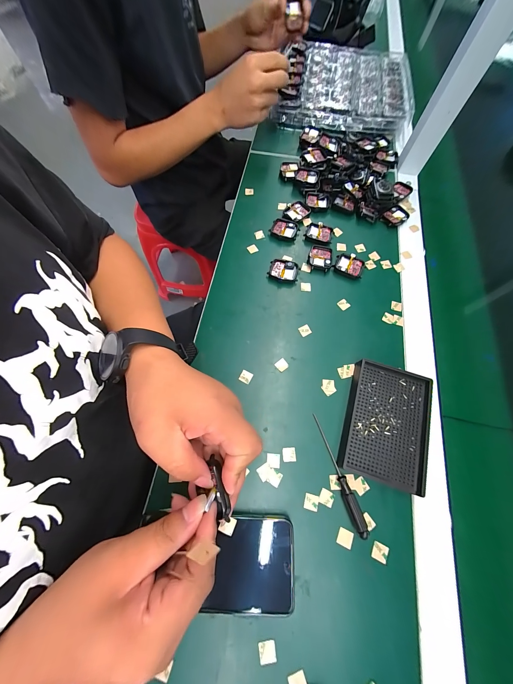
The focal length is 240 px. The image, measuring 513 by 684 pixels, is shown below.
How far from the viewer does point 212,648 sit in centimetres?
22.9

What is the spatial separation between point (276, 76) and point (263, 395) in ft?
1.760

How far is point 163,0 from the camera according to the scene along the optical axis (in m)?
0.428

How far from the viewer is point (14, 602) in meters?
0.159

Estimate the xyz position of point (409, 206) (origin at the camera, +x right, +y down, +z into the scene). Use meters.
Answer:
(0.286, -0.253, 0.445)

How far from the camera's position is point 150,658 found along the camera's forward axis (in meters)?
0.130

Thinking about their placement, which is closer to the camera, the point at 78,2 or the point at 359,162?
the point at 78,2

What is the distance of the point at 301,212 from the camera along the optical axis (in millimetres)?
426

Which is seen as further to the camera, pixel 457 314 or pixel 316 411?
pixel 457 314

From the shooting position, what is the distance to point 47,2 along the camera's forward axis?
0.316 meters

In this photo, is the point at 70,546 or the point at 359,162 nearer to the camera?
the point at 70,546

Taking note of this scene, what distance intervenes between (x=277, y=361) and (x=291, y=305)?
3.64 inches

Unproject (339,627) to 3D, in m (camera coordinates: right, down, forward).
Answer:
(0.082, 0.282, 0.235)

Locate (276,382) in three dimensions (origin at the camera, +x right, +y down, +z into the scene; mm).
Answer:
(27, 55, 323)

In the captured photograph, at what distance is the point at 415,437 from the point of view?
0.286 metres

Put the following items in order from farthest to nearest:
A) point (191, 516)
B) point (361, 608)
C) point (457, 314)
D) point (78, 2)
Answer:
point (457, 314) > point (78, 2) > point (361, 608) > point (191, 516)

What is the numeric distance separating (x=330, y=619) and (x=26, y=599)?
0.864 ft

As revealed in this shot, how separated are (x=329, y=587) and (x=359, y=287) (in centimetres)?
37.5

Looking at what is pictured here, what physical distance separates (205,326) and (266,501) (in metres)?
0.235

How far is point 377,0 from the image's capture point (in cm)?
68.2

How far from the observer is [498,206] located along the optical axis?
3.908 feet

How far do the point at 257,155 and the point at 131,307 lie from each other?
0.447 metres

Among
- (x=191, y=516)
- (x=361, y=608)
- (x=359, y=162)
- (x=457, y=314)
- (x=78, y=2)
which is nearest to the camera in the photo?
(x=191, y=516)
